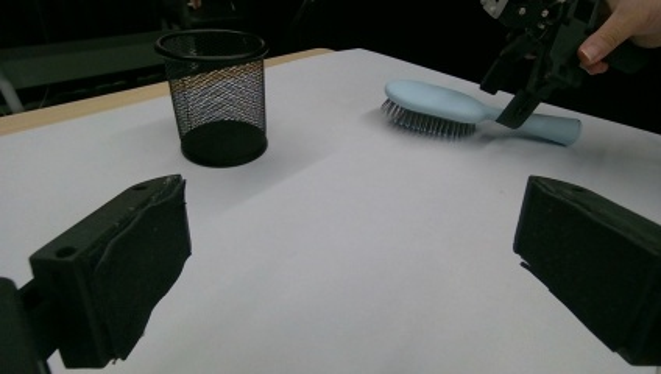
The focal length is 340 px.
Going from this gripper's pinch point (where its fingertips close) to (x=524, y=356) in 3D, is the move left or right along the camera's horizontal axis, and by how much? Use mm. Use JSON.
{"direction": "right", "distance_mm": 98}

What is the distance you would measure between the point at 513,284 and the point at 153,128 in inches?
14.06

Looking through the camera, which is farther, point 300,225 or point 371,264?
point 300,225

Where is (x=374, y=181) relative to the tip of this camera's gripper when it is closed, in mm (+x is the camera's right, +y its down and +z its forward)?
(31, -12, 196)

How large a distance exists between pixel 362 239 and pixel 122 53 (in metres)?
1.66

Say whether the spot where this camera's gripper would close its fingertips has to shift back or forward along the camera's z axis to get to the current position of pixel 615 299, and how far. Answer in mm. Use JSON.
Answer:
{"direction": "back", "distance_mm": 49}

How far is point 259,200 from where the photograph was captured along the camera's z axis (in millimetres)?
274

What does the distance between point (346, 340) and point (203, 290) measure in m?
0.09

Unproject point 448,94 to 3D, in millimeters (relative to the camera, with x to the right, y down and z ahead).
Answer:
(137, -108, 392)

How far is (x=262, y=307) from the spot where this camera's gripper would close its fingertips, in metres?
0.12

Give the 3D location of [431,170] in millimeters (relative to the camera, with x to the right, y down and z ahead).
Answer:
(99, -16, 332)

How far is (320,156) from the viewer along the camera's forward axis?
1.101ft

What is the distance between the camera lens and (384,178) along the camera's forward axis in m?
0.32

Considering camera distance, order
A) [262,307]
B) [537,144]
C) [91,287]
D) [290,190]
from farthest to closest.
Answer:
[537,144] → [290,190] → [262,307] → [91,287]

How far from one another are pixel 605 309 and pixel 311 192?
0.23 m

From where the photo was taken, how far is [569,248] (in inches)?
2.88

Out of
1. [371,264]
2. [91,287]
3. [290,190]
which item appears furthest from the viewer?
[290,190]

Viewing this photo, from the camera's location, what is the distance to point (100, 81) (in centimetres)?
152.9

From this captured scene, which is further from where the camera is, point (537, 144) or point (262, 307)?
point (537, 144)

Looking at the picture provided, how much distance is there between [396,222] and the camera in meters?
0.27

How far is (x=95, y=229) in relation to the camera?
0.213 feet

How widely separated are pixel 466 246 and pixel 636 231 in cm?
19.8

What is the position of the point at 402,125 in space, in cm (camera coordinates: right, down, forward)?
(8.8, -7.4, 40.9)

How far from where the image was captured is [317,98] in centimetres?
45.1

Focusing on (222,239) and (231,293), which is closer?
(231,293)

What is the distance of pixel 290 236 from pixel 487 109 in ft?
0.88

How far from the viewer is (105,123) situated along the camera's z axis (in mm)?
353
